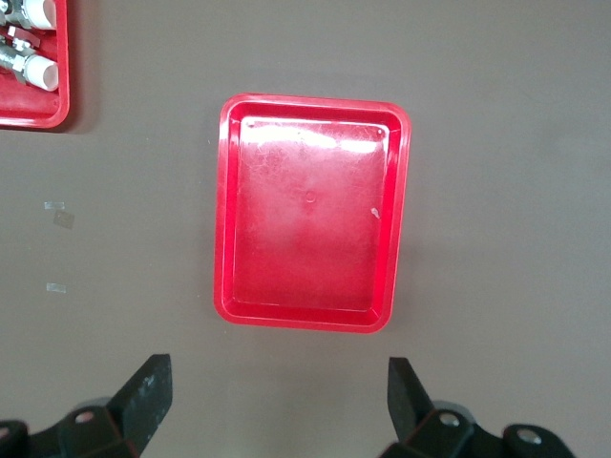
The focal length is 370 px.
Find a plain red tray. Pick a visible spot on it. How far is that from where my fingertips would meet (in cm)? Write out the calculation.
Where the fingertips would meet: pixel (283, 365), depth: about 16.4 cm
Plain red tray: pixel (312, 169), depth: about 54.8 cm
Forward = object depth - fingertip depth = 54.8 - 16.4 = 38.4 cm
Right of the fingertips: about 1.8 cm
Down from the fingertips: about -15.0 cm
Straight-line distance = sqrt(forward^2 + right^2 + down^2) = sqrt(38.4^2 + 1.8^2 + (-15.0)^2) = 41.3 cm
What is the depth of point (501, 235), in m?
0.557
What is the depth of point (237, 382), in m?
0.601
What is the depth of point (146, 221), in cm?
56.8
